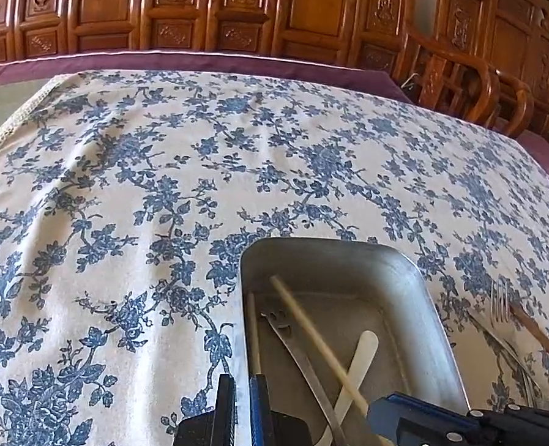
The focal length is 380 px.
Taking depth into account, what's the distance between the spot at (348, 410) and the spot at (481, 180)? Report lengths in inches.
It comes to 17.7 inches.
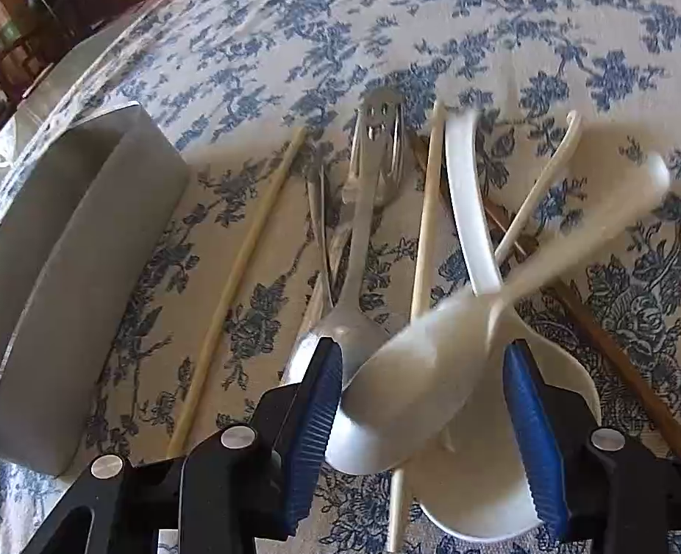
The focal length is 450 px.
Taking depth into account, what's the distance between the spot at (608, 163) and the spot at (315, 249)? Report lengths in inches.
It comes to 5.1 inches.
